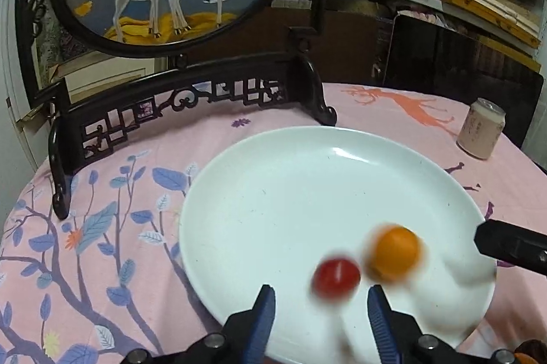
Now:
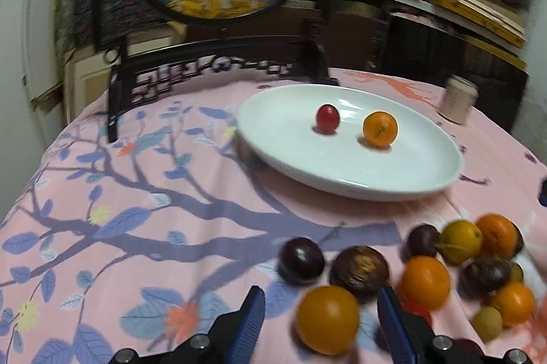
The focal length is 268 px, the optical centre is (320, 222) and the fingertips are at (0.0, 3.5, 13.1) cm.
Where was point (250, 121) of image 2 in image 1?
[208, 201]
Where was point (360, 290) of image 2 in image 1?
out of view
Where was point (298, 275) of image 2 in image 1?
out of view
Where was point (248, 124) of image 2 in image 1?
[204, 207]
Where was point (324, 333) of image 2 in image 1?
out of view
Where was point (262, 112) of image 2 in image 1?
[226, 181]
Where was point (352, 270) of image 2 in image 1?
out of view
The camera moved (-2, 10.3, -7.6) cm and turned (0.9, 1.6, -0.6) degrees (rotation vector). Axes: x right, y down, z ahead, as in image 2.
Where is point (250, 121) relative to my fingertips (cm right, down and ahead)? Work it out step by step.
Match in image 1: (208, 201)
Lens distortion: too large to triangulate
Depth by eye ≈ 26.5 cm
Right of the camera ≈ -7.4 cm
Down from the camera ≈ -10.9 cm
Offset = (right, down, depth) − fingertips = (-7.4, -10.9, 26.5) − (0.0, 3.5, 13.1) = (-7.4, -14.4, 13.4) cm
Is that point where the fingertips would close? no
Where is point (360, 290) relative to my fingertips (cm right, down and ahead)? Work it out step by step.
Match in image 1: out of view, so can't triangulate
Depth by eye ≈ 15.6 cm
Right of the camera ≈ 2.4 cm
Down from the camera ≈ 4.1 cm
Offset = (right, down, depth) − fingertips = (2.4, 4.1, 15.6) − (0.0, 3.5, 13.1) = (2.4, 0.6, 2.5) cm
Is that point where the fingertips would close? no
